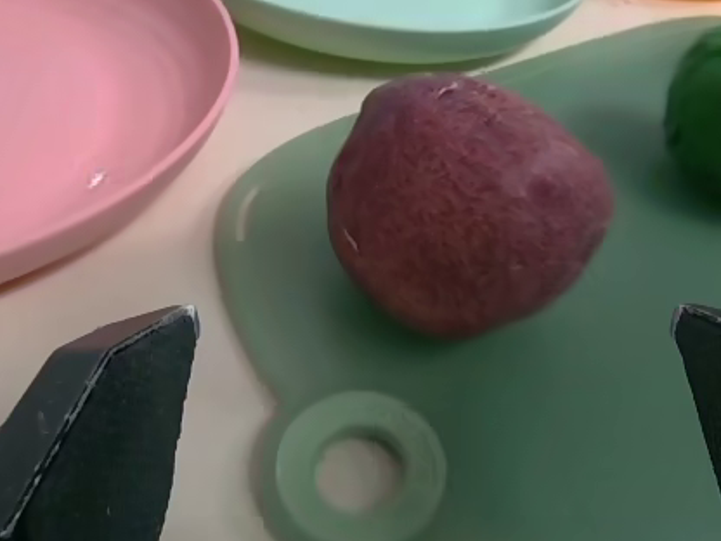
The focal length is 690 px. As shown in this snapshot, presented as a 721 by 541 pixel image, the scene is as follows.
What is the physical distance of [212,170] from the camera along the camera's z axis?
20.4cm

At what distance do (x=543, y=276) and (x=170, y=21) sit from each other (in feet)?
0.568

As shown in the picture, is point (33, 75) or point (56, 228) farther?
point (33, 75)

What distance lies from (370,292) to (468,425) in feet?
0.121

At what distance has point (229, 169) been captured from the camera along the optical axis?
0.674 ft

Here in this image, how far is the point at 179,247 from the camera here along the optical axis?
18.1 centimetres

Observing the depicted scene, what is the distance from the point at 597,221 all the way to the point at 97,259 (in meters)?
0.121

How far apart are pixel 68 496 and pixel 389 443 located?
0.088 meters

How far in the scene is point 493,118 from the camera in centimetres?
13.8

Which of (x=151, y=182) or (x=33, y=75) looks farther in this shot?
(x=33, y=75)

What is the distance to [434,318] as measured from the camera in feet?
0.491

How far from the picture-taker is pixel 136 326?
87mm

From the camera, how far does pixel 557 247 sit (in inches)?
5.47

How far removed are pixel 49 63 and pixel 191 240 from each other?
100 mm

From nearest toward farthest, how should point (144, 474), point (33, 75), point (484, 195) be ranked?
point (144, 474)
point (484, 195)
point (33, 75)

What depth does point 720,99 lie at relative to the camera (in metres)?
0.191

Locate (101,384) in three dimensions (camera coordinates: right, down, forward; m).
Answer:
(-0.027, 0.012, 0.072)

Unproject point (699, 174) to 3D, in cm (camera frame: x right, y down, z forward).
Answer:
(10.3, -2.9, 20.4)

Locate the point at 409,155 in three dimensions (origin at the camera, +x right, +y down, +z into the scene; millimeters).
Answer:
(10, -23, 137)

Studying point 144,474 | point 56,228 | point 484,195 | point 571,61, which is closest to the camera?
point 144,474

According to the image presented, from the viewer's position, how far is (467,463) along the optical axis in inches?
5.64

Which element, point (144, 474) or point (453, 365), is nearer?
point (144, 474)

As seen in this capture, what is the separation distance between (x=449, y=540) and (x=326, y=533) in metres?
0.024
